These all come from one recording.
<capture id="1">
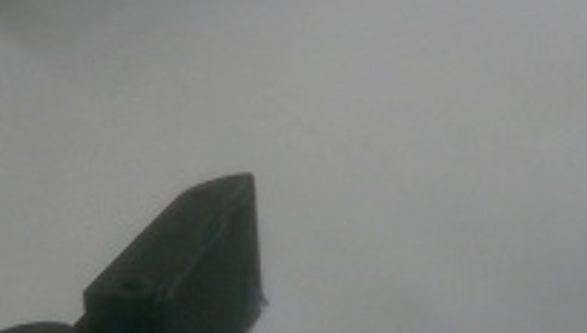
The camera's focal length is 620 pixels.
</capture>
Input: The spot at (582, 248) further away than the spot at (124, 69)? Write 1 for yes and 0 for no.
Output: 0
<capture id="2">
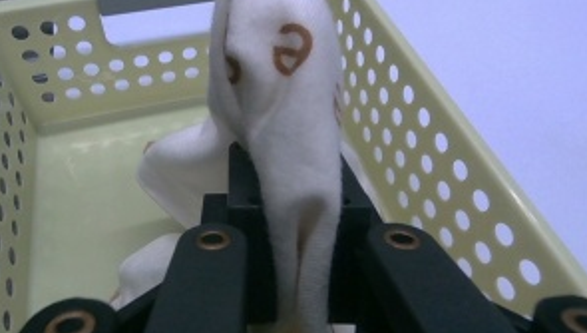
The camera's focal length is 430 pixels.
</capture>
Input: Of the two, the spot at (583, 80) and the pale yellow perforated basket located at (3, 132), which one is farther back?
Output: The spot at (583, 80)
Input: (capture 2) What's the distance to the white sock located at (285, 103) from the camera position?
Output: 7.8cm
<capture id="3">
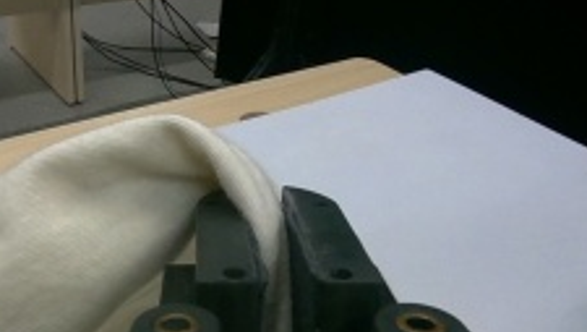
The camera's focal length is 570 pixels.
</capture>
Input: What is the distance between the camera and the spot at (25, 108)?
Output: 178.0cm
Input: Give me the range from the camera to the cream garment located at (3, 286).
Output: 9.8cm
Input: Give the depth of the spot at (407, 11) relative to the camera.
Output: 136.1cm
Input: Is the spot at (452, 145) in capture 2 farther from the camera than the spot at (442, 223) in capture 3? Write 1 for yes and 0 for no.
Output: 0
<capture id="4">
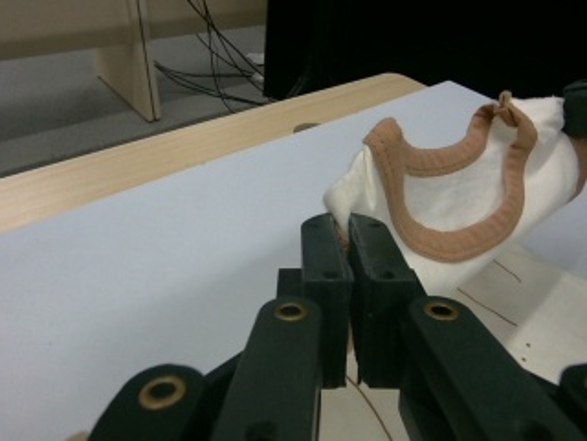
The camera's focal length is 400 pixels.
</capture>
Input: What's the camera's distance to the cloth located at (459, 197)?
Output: 17.8cm
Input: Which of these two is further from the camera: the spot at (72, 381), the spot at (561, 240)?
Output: The spot at (561, 240)
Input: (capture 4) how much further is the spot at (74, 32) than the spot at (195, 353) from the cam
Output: 113.6cm
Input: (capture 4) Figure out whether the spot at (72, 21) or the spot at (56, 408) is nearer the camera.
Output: The spot at (56, 408)
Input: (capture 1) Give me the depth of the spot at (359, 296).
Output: 16.8cm
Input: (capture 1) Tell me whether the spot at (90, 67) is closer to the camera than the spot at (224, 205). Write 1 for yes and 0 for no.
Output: 0
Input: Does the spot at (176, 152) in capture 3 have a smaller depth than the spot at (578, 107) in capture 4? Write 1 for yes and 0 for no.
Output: 1
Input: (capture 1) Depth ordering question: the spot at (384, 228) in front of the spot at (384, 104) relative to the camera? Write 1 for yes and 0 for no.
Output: 1
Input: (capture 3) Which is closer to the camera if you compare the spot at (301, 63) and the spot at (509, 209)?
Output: The spot at (509, 209)
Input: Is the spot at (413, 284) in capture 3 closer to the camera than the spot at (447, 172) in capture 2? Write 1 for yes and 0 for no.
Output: 0
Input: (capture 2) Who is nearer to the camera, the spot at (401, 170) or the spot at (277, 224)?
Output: The spot at (277, 224)
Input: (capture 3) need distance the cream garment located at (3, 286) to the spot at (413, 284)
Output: 33.9cm
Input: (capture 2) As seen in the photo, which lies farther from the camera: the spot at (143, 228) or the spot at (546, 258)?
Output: The spot at (143, 228)
